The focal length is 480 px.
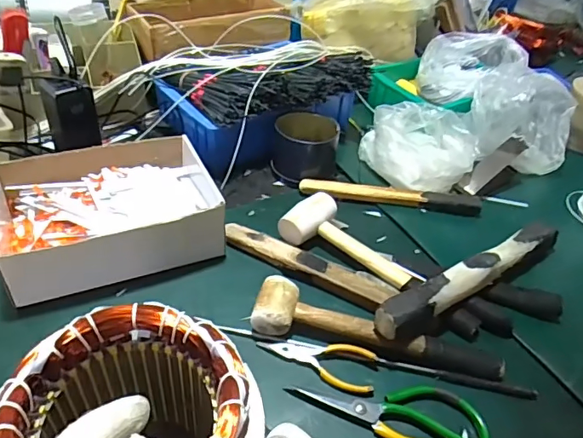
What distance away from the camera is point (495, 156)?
0.76 metres

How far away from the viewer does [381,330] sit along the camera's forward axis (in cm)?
48.7

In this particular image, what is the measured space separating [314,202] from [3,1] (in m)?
0.68

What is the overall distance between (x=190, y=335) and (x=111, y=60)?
665 millimetres

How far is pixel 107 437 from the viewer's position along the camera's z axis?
7.02 inches

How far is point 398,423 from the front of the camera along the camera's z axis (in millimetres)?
451

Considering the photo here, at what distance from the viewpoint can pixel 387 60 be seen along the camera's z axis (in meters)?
0.99

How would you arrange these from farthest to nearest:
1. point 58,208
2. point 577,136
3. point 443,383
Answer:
point 577,136, point 58,208, point 443,383

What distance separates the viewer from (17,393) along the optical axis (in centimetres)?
26.2

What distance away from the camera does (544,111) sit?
856 millimetres

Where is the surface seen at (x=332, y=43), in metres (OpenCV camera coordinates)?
(0.078, -0.334, 0.928)

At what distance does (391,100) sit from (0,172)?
24.93 inches

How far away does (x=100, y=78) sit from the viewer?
2.696ft

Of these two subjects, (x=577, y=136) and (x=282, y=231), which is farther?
(x=577, y=136)

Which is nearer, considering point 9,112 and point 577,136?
point 9,112

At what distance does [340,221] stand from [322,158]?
0.363 ft

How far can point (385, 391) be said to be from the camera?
47.2 centimetres

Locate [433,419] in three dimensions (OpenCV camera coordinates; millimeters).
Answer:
(135, 190, 456)

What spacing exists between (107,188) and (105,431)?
1.591 feet

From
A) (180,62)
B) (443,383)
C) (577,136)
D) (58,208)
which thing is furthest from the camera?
(577,136)

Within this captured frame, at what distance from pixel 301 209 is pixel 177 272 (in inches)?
6.78

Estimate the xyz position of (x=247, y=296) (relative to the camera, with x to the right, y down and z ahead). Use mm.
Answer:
(-53, 93, 569)

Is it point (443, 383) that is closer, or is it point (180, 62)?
point (443, 383)
